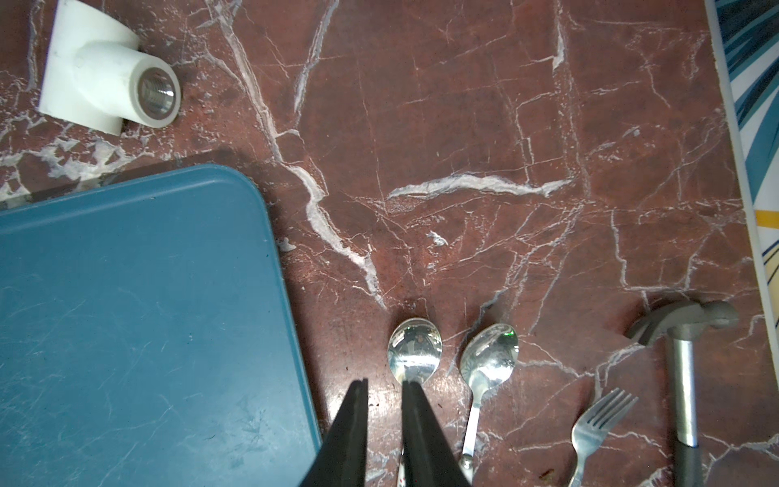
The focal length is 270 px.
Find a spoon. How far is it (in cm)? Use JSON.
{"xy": [415, 347], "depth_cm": 16.8}
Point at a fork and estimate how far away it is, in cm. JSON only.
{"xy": [593, 425], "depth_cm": 19.8}
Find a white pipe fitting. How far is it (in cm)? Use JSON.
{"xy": [106, 83], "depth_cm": 15.1}
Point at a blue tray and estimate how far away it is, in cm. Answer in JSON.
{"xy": [155, 388], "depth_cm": 18.3}
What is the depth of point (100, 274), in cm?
18.1
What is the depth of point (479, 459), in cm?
19.9
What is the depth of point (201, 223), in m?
0.184
